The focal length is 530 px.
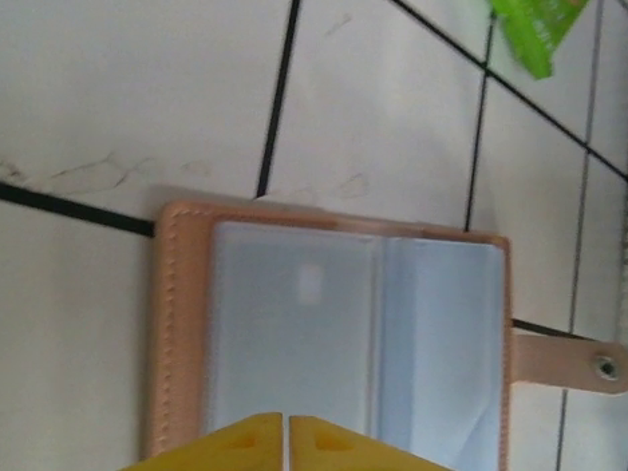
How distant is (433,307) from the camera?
184 millimetres

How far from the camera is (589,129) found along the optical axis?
29.1 cm

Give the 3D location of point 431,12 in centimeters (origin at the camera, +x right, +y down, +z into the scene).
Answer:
(4.4, -8.3, 20.1)

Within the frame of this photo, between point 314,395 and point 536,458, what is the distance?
155mm

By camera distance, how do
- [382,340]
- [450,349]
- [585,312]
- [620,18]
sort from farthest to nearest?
[620,18] → [585,312] → [450,349] → [382,340]

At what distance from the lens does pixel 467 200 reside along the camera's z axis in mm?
215

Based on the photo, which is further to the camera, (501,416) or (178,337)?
(501,416)

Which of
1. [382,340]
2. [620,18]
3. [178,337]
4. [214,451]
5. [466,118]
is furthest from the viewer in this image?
[620,18]

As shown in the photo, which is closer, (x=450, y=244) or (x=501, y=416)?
(x=450, y=244)

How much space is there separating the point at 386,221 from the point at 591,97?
0.179 m

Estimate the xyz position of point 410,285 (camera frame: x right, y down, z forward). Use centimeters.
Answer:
(3.1, 1.6, 17.6)

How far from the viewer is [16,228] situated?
0.347 ft

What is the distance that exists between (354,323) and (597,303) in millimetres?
196

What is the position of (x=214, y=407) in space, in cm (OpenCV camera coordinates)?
(-2.4, 4.2, 12.8)

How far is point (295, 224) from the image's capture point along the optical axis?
15.1 centimetres

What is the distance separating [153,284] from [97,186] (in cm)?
2.6

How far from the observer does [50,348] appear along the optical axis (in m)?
0.110

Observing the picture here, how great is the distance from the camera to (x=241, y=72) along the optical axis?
144mm

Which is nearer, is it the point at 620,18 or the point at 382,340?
the point at 382,340

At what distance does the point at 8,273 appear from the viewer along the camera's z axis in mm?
104

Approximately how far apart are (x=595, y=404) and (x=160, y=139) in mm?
274

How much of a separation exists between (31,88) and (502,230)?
0.189 m

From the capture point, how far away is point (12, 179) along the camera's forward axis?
106 millimetres
